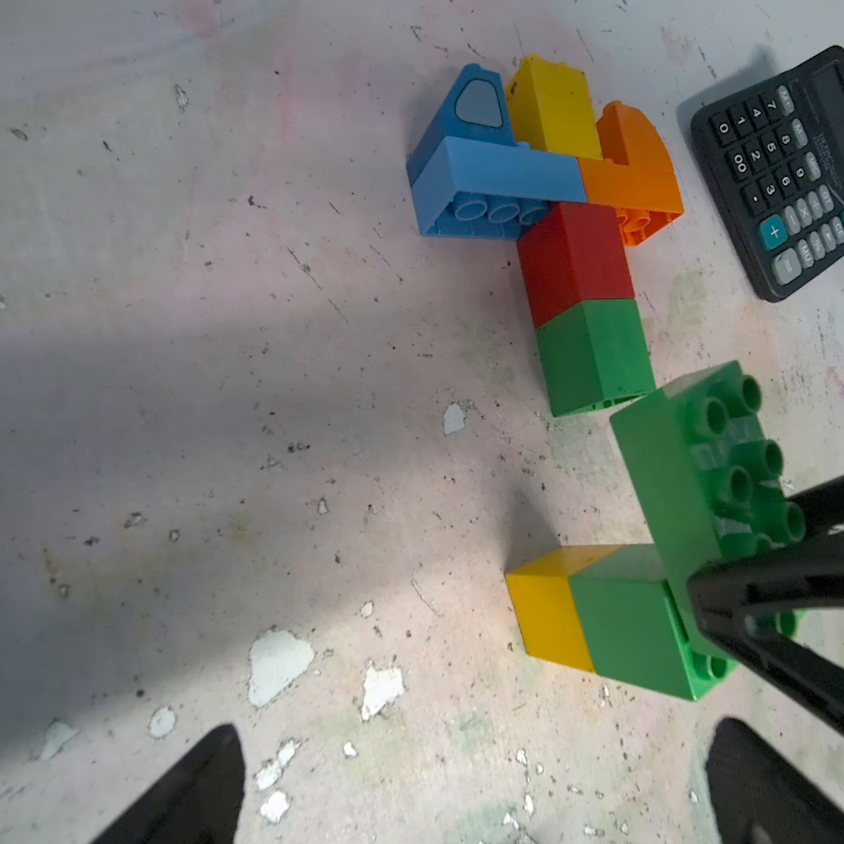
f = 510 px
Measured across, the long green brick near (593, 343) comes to 4.4 centimeters.
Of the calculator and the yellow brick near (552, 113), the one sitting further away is the calculator.
